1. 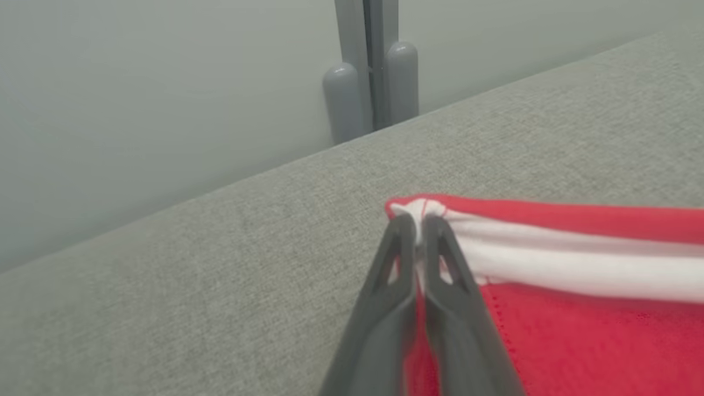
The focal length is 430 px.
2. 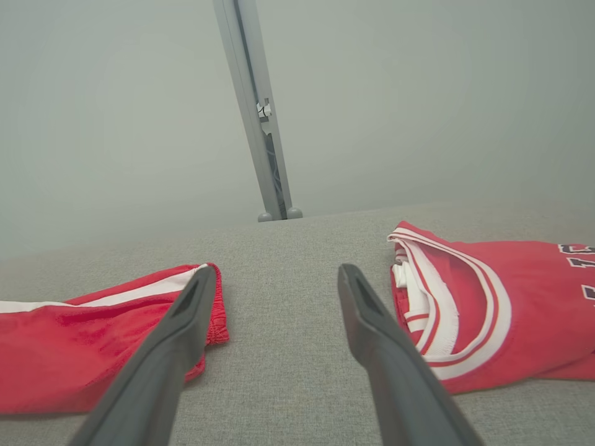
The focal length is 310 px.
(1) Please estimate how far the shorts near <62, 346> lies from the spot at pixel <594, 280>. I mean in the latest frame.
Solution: The estimated distance from the spot at pixel <594, 280> to the shorts near <62, 346> is 45.4 centimeters.
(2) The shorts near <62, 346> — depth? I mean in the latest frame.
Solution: The distance from the camera to the shorts near <62, 346> is 26.5 centimeters.
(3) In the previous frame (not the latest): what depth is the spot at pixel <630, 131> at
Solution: The spot at pixel <630, 131> sits 17.9 centimeters from the camera.
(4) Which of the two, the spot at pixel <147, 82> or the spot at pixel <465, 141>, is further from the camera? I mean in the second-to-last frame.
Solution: Out of the spot at pixel <147, 82> and the spot at pixel <465, 141>, the one further from the camera is the spot at pixel <147, 82>.
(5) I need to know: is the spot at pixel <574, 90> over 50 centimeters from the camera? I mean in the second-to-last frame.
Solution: No.
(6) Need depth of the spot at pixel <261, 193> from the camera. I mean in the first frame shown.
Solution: From the lens, the spot at pixel <261, 193> is about 18.4 centimeters away.
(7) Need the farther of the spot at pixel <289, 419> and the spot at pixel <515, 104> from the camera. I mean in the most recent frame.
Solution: Of the spot at pixel <289, 419> and the spot at pixel <515, 104>, the more remote from the camera is the spot at pixel <515, 104>.
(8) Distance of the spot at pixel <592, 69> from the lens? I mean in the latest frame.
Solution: The spot at pixel <592, 69> sits 56.6 centimeters from the camera.
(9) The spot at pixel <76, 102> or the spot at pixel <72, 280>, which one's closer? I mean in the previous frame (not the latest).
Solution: Looking at the spot at pixel <72, 280> and the spot at pixel <76, 102>, what sits nearer the lens is the spot at pixel <72, 280>.
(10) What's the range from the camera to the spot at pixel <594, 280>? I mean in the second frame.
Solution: The estimated depth of the spot at pixel <594, 280> from the camera is 24.8 centimeters.
